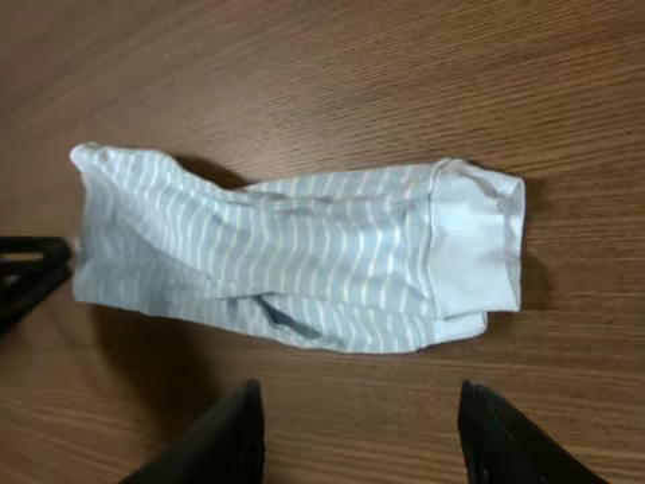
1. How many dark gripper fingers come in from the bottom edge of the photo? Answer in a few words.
Two fingers.
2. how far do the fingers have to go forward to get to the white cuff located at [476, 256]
10.4cm
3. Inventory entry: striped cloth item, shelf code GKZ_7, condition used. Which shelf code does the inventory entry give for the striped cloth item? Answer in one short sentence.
The shelf code is GKZ_7.
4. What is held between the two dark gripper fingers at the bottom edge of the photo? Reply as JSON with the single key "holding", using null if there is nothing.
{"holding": null}
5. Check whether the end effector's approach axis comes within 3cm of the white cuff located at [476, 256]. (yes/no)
no
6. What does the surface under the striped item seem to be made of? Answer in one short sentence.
It seems to be made of brown wood, or something with a wood-grain finish.
